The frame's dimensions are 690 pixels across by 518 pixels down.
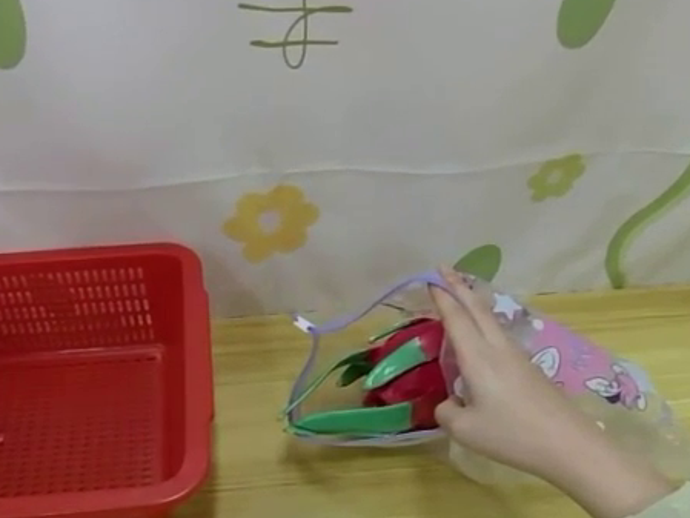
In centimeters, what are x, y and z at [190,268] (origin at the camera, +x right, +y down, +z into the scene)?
(-12.3, 0.8, 55.9)

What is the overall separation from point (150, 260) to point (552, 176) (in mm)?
338

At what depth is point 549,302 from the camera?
0.704 m

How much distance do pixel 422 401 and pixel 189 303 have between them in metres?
0.188

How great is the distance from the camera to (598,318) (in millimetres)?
684

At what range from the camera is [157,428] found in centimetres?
54.9

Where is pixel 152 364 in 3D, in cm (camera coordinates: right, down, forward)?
(-16.7, 10.1, 60.1)

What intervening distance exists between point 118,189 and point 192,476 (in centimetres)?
25.8

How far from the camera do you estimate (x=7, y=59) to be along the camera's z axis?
45.0 cm

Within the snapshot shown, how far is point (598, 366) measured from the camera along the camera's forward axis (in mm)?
532

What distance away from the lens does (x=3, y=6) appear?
43.4 cm

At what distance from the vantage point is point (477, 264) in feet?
2.225

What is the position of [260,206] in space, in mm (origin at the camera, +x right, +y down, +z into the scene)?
(-69, -47, 589)

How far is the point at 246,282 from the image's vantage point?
0.635 metres

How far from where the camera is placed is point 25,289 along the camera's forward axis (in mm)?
598
